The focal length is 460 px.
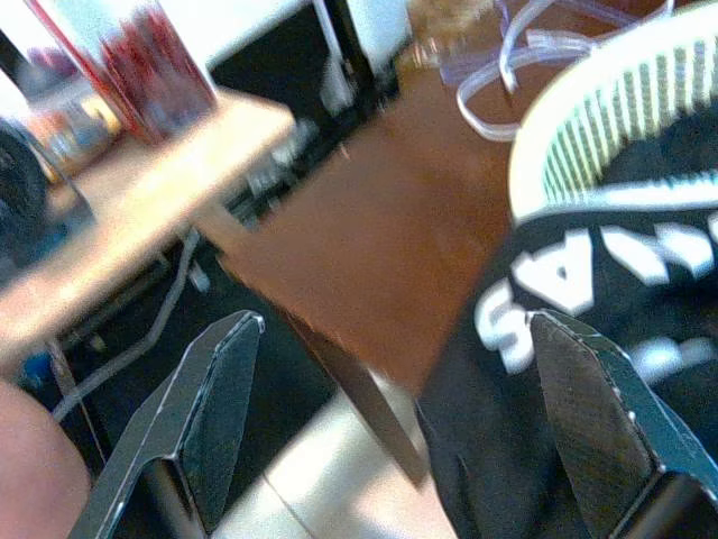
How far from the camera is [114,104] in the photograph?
1.911ft

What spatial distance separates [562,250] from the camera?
195 millimetres

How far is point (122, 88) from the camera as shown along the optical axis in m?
0.573

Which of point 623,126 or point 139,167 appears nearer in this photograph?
point 623,126

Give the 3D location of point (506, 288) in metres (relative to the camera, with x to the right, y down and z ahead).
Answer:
(0.065, 0.010, 0.202)

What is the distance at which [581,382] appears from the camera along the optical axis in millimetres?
84

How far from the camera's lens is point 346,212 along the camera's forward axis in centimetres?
43.8

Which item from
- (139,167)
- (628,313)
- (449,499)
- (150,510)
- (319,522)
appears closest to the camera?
(150,510)

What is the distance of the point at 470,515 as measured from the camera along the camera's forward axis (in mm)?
222

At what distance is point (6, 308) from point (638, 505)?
0.561m

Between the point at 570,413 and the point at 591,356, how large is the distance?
0.053 feet

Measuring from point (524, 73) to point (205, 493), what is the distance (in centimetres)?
52.7

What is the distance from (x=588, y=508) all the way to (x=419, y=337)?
24.3cm

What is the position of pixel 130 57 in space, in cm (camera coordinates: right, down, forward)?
(-28.9, -26.1, 56.6)

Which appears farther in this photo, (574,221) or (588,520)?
(574,221)

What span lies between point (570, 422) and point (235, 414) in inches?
2.61

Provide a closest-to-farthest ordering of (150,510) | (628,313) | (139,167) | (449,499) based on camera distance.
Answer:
1. (150,510)
2. (628,313)
3. (449,499)
4. (139,167)

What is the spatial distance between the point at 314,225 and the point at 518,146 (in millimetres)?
223

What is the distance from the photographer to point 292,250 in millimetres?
424

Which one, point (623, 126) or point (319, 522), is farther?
point (319, 522)

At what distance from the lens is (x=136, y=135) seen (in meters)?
0.612

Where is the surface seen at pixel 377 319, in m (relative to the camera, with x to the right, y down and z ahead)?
(0.012, 0.040, 0.345)

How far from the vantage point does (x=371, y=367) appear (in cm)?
31.8
